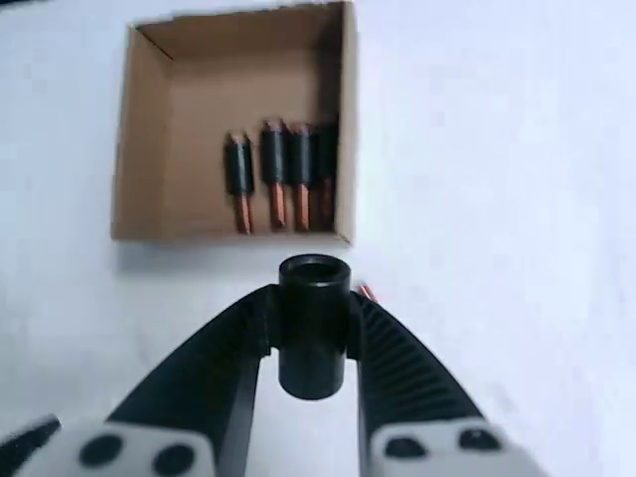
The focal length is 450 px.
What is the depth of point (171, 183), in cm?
33.7
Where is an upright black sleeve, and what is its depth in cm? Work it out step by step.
Pixel: (313, 348)
Opposite edges: (313, 254), (313, 399)
Size in the image = 399 - 254 = 145 px
Physical size ≈ 4.4 cm
Depth = focal length · physical size / size in the image = 450 · 4.4 / 145 = 13.7 cm
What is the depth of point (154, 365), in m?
0.33
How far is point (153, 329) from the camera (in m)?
0.33
